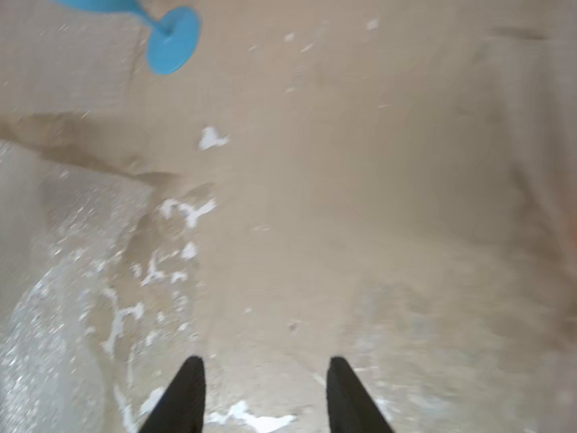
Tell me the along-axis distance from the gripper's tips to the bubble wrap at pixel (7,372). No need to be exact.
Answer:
about 18 cm
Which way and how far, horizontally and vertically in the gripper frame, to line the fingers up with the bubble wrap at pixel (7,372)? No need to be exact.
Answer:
left: 28 cm, then down: 25 cm
